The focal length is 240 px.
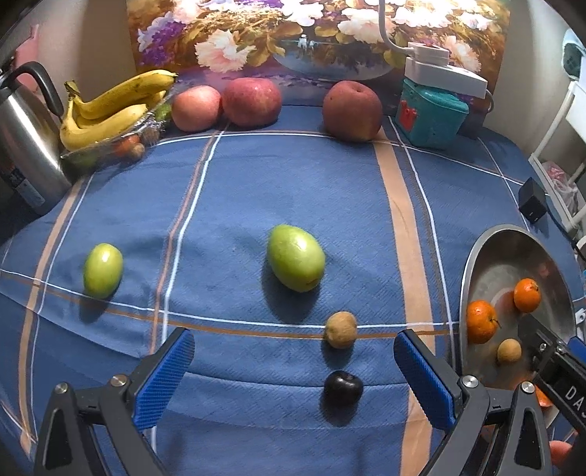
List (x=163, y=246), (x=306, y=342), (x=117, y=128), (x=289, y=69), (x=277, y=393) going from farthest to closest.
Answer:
(x=289, y=69) → (x=117, y=128) → (x=163, y=246) → (x=306, y=342) → (x=277, y=393)

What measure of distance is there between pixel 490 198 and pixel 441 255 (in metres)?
0.155

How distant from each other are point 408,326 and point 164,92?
0.407 m

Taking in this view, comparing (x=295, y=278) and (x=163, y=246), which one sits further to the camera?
(x=163, y=246)

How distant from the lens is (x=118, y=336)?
0.154 m

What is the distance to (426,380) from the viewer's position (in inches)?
2.72

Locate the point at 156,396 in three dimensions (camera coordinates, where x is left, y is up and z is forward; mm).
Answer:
(49, -56, 62)

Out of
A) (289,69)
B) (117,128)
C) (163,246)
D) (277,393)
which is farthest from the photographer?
(289,69)

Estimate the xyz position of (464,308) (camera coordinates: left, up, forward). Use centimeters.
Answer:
(-12.8, -4.9, 13.9)

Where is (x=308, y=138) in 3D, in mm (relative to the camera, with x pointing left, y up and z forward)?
(-19, 121, 275)

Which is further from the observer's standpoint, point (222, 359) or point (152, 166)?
point (152, 166)

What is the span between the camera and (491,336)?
0.133m

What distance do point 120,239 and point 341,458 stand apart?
0.281 m

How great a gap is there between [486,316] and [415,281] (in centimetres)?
7.1

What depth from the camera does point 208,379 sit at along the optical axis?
0.144 metres

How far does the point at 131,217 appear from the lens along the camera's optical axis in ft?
0.716

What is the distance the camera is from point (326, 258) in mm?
193

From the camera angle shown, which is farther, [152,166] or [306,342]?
[152,166]

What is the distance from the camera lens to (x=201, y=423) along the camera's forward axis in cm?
12.5

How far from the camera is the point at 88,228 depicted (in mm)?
212

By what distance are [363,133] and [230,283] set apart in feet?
0.721

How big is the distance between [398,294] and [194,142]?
290 millimetres

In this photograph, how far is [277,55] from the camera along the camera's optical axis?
267 millimetres
